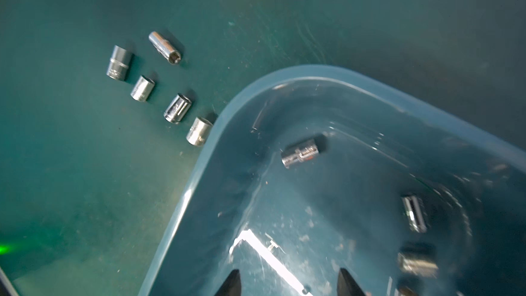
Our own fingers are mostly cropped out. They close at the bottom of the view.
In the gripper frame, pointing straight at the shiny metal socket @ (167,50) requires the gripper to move up.
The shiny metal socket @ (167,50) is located 18.2 centimetres from the end effector's fingertips.
